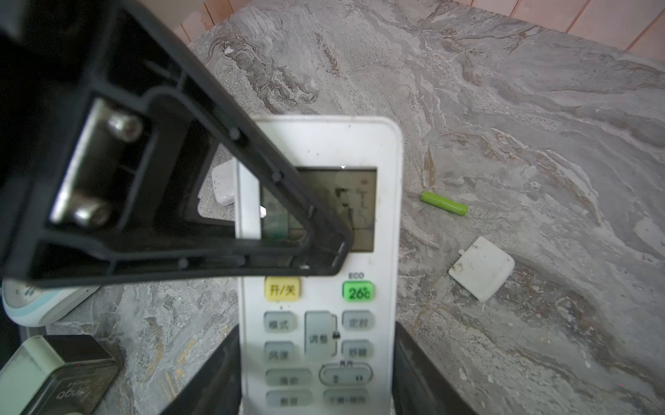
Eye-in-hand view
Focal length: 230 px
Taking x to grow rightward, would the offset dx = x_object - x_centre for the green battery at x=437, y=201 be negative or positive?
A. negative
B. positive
B
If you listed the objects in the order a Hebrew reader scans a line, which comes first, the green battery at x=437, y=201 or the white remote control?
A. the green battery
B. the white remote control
A
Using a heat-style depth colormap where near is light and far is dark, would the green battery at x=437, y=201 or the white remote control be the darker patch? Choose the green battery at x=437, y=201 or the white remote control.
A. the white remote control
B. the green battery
B
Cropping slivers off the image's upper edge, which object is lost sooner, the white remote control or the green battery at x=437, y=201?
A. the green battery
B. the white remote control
A
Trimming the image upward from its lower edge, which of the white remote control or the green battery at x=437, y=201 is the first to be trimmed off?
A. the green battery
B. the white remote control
B
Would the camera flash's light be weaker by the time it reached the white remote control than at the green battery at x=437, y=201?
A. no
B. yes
A
